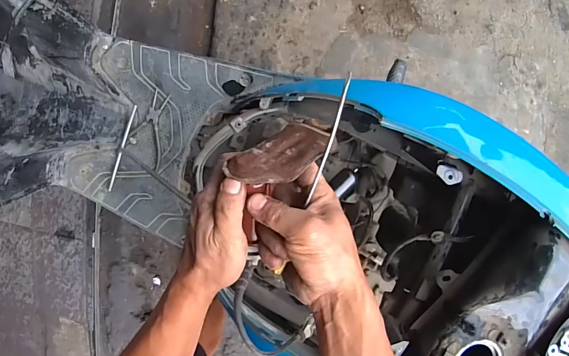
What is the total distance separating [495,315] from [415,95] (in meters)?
0.285

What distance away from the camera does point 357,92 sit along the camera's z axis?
1.528 feet

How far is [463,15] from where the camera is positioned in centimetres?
98.2

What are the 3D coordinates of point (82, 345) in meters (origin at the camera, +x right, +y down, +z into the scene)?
(-0.659, 0.572, 1.080)

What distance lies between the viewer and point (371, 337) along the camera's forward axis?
0.988 feet

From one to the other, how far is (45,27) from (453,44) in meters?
1.018

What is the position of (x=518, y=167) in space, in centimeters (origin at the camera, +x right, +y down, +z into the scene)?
(27.9, -1.3, 39.3)

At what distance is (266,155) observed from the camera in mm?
329

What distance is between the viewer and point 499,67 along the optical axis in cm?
100.7

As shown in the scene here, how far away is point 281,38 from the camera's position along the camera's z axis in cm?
98.9

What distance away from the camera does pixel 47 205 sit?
0.988m

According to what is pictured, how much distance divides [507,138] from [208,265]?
1.220 ft

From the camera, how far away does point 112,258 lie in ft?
3.464

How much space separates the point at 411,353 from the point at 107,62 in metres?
0.776

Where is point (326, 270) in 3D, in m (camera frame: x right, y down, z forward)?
(0.035, 0.074, 0.305)

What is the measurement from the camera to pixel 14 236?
100.1 cm
